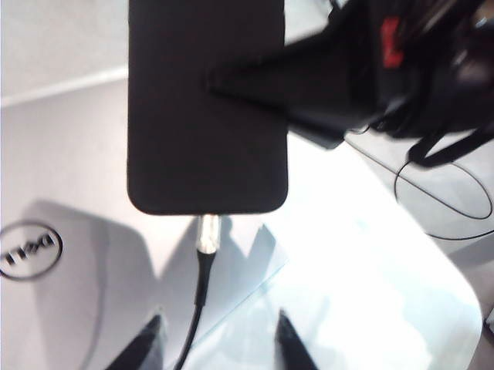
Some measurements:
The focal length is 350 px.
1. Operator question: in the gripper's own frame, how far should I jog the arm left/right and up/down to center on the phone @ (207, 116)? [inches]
left 0.5, up 1.1
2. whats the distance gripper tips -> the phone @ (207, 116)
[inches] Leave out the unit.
4.0
